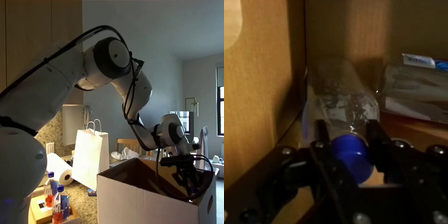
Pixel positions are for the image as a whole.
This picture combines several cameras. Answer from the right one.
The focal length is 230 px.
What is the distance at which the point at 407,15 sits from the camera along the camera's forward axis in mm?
269

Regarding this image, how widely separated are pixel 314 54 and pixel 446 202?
24.8cm

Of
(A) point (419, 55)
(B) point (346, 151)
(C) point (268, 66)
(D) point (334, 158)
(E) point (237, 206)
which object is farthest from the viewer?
(A) point (419, 55)

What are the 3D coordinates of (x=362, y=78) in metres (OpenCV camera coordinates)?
(0.034, -0.043, 0.303)

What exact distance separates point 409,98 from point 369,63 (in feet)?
0.215

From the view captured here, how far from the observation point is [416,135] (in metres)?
0.249

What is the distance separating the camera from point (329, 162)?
0.102 meters

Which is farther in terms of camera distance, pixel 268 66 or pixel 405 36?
pixel 405 36

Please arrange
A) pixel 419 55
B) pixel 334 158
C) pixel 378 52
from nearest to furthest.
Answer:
pixel 334 158
pixel 419 55
pixel 378 52

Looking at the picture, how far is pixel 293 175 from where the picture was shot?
11.6cm

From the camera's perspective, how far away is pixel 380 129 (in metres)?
0.154

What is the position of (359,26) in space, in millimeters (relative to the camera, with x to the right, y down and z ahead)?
(28, -103, 279)

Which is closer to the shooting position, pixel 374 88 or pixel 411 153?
pixel 411 153

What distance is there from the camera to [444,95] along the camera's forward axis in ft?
0.838

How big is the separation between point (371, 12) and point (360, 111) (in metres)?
0.149

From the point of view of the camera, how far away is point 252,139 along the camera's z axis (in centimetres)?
14.7

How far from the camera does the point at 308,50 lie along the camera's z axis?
0.965 feet

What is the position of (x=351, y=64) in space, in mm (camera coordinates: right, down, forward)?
(17, -55, 269)

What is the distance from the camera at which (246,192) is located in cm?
8.5

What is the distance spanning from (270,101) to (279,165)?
0.268 feet

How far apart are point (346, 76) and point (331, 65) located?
0.043m

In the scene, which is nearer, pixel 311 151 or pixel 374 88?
pixel 311 151

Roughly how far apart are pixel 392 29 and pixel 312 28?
0.095m
